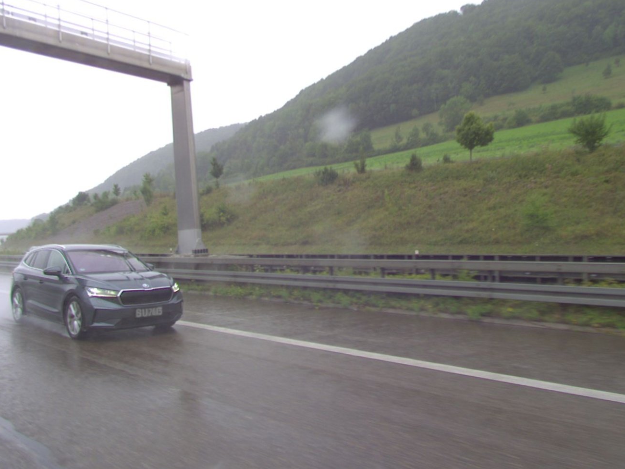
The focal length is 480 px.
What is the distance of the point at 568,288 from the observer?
8627 millimetres

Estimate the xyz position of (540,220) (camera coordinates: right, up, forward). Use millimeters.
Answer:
(14785, 859, 31319)

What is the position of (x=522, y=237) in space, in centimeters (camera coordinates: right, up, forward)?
(1386, -19, 3175)

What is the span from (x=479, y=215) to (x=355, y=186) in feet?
66.0

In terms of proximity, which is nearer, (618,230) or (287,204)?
(618,230)

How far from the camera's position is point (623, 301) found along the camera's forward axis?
8098 mm

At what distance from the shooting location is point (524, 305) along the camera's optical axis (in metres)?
9.75

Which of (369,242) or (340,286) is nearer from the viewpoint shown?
(340,286)

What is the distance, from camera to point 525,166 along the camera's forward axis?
133 ft

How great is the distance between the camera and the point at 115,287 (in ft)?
32.7

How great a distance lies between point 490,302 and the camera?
996 centimetres

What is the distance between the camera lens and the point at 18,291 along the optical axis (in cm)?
977

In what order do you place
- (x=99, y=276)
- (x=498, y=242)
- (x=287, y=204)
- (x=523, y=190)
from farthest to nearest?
(x=287, y=204) → (x=523, y=190) → (x=498, y=242) → (x=99, y=276)

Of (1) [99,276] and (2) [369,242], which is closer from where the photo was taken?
(1) [99,276]

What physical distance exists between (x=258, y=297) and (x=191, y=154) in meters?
6.90

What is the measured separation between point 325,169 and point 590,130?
95.8 ft

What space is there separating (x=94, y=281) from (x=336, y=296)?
5.63 meters

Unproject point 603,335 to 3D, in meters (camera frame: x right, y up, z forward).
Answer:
(4.92, -1.66, 8.16)

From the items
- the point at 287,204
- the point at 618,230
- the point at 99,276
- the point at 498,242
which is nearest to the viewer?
the point at 99,276

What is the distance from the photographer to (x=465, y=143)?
1880 inches

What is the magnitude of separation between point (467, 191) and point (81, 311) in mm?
36988

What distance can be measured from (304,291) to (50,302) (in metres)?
6.12

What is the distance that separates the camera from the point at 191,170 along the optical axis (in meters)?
18.0
